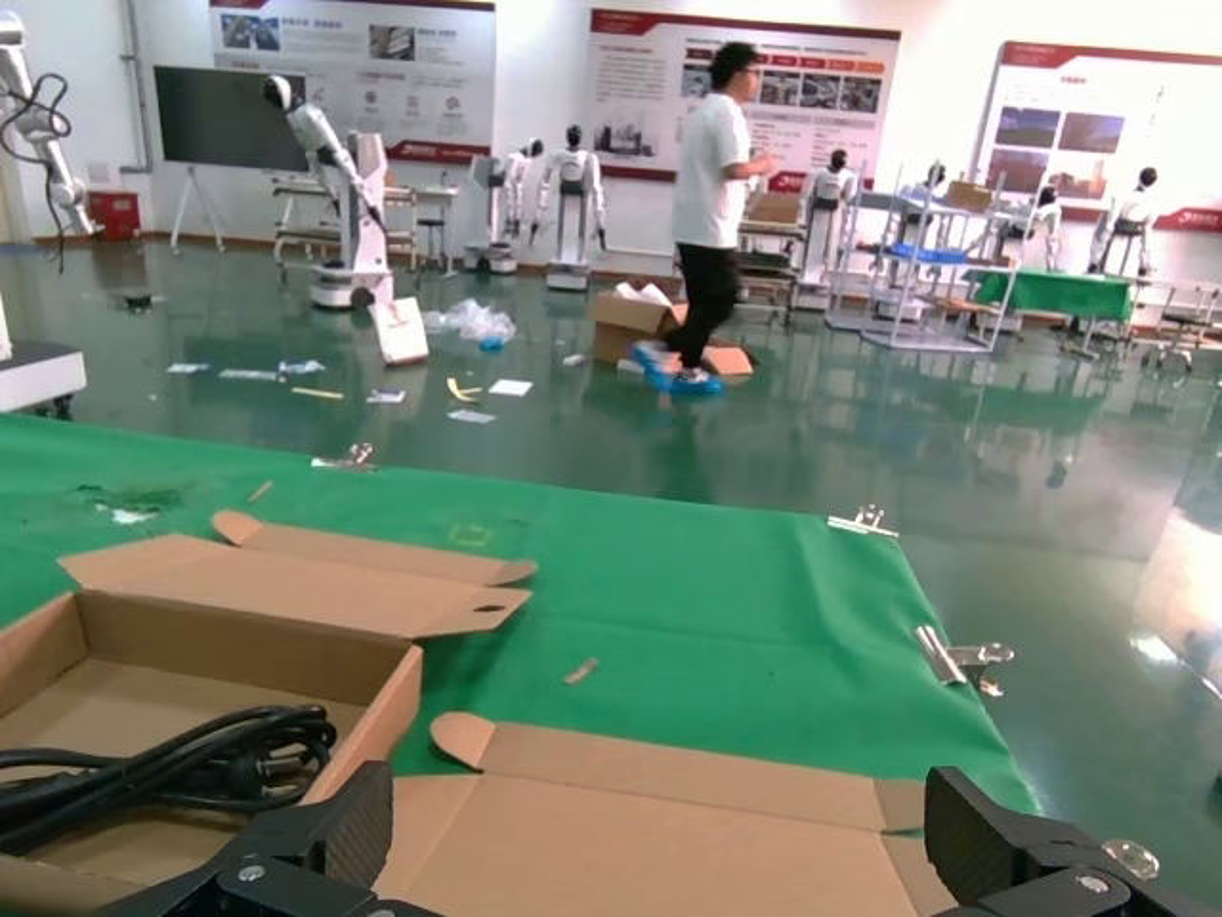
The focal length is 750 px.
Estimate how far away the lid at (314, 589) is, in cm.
56.1
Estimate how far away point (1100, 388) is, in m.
5.250
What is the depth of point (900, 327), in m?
6.268
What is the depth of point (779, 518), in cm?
85.0
